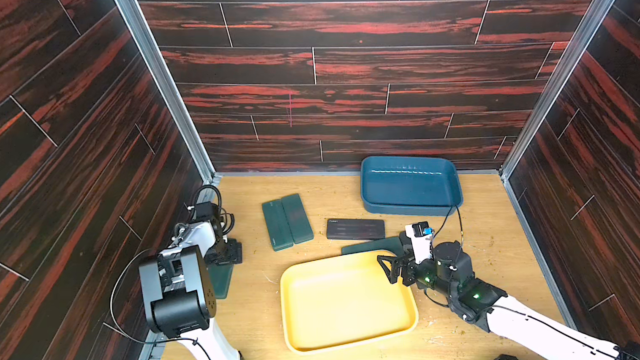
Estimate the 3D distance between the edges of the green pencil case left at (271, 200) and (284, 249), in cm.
19.8
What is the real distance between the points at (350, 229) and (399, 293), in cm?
26.2
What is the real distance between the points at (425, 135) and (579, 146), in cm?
44.7
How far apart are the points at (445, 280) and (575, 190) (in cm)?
56.0
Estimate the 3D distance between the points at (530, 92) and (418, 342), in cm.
85.1
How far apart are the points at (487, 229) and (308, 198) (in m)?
0.640
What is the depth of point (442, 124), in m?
1.072
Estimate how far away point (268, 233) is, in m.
1.039
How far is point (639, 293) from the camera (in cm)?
69.9
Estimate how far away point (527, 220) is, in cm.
113.8
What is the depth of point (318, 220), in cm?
107.8
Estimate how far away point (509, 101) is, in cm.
100.9
